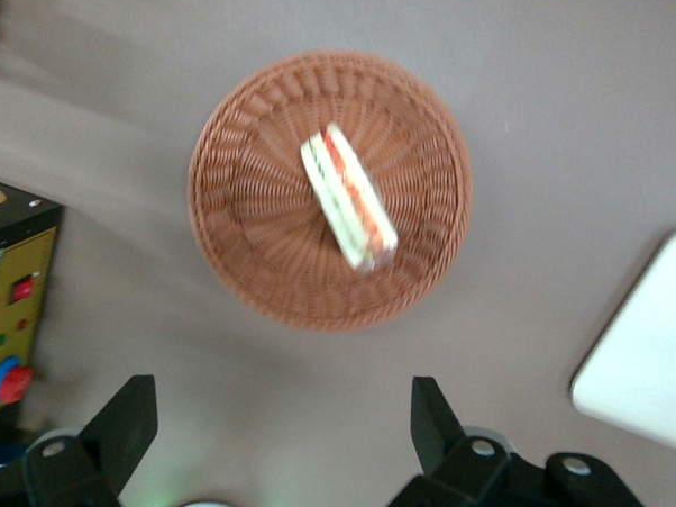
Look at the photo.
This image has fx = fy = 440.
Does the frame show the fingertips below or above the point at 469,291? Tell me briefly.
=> The fingertips appear below the point at 469,291 in the frame.
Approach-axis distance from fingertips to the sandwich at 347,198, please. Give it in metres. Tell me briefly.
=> Around 0.257m to go.
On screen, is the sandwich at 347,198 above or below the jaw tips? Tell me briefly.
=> The sandwich at 347,198 appears above the jaw tips in the image.
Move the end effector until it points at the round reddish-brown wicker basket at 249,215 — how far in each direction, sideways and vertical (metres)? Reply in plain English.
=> 0.065m left and 0.028m up to line up with the round reddish-brown wicker basket at 249,215.
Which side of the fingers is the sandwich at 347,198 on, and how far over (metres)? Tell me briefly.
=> For the sandwich at 347,198: 0.040m right.
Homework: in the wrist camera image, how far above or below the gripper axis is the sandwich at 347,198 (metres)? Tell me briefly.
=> Around 0.052m up, I think.
